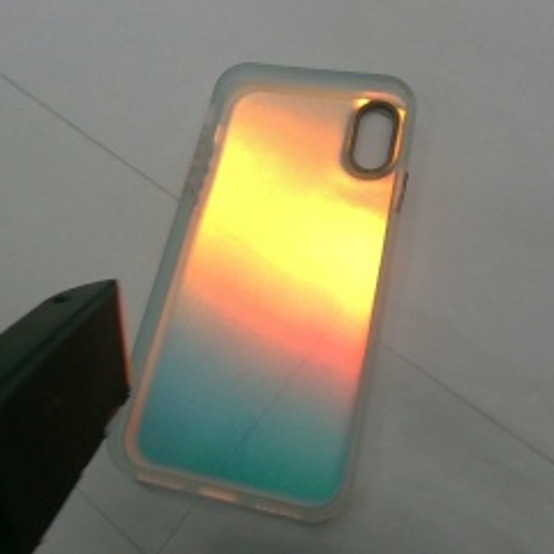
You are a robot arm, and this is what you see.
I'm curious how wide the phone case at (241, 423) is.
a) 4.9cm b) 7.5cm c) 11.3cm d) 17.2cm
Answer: b
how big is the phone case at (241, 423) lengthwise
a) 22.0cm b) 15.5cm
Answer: b
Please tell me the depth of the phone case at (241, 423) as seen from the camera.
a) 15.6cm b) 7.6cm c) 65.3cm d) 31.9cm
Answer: a
